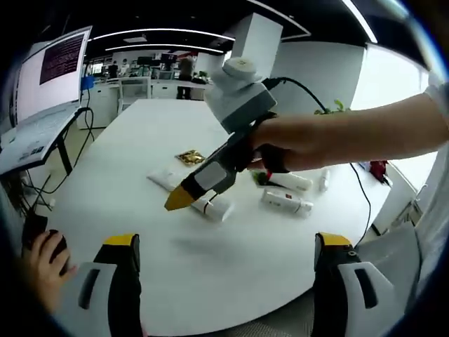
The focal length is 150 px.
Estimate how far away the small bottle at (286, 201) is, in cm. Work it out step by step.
Physical span: about 3.7 cm
Opposite edges: (283, 210), (290, 193)
Span in pixels = sqrt((290 - 283)^2 + (210 - 193)^2) = 18 px
Distance = focal length * physical span / span in pixels = 150 * 3.7 / 18 = 30.8 cm
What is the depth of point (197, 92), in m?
3.735
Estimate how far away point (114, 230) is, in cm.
17.1
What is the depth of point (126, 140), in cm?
39.0
